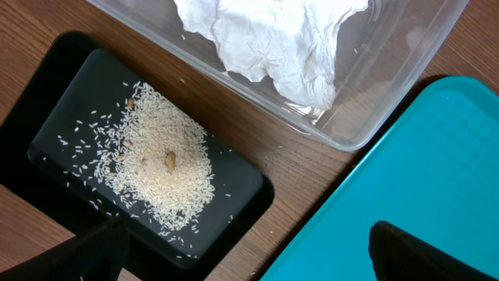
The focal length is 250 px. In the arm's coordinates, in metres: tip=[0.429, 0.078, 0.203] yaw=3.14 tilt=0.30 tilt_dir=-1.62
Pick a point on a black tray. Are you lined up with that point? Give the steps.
Black tray: pixel (32, 176)
Going straight down, the gripper lands at: (247, 143)
Error right in the picture ≈ -0.262 m
Error up in the picture ≈ -0.043 m
Picture right, in the arm's axes = (cos(yaw), sin(yaw)) = (cos(3.14), sin(3.14)) = (-1.000, 0.002)
Picture up, in the arm's axes = (-sin(yaw), cos(yaw)) = (-0.002, -1.000)
Move = error right × picture right + error up × picture up = -0.262 × (-1.000, 0.002) + (-0.043) × (-0.002, -1.000) = (0.262, 0.042) m
Goal = tip + move = (0.429, 0.078) + (0.262, 0.042) = (0.691, 0.120) m
Length of the move = √(0.262² + 0.042²) = 0.265 m
Lined up (within 0.02 m)? 0.265 ≥ 0.02, so no
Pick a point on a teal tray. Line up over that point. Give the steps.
Teal tray: pixel (422, 183)
Going straight down, the gripper lands at: (247, 143)
Error right in the picture ≈ 0.215 m
Error up in the picture ≈ -0.048 m
Picture right, in the arm's axes = (cos(yaw), sin(yaw)) = (cos(3.14), sin(3.14)) = (-1.000, 0.002)
Picture up, in the arm's axes = (-sin(yaw), cos(yaw)) = (-0.002, -1.000)
Move = error right × picture right + error up × picture up = 0.215 × (-1.000, 0.002) + (-0.048) × (-0.002, -1.000) = (-0.215, 0.048) m
Goal = tip + move = (0.429, 0.078) + (-0.215, 0.048) = (0.214, 0.126) m
Length of the move = √((-0.215)² + 0.048²) = 0.220 m
Lined up already (within 0.02 m)? 0.220 ≥ 0.02, so no
